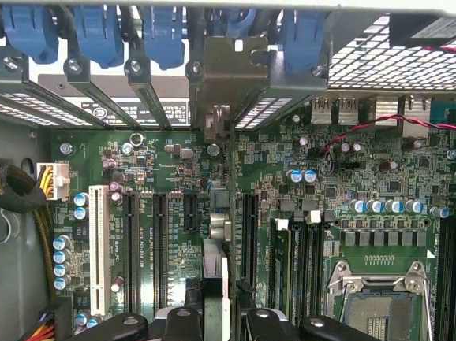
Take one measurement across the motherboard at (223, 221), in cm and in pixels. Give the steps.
Physical span ~ 27.5 cm
Edges: (53, 208), (440, 238)
Span in the image = sqrt((440 - 53)**2 + (238 - 208)**2) = 388 px
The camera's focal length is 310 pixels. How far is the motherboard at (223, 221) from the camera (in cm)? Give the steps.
Distance from the camera = focal length * physical span / span in the image = 310 * 27.5 / 388 = 22.0 cm
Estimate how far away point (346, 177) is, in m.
0.218
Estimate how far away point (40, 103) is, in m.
0.135
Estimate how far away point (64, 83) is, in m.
0.113
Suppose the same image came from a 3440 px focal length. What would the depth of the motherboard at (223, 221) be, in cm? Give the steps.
Distance from the camera = focal length * physical span / span in the image = 3440 * 27.5 / 388 = 243.8 cm
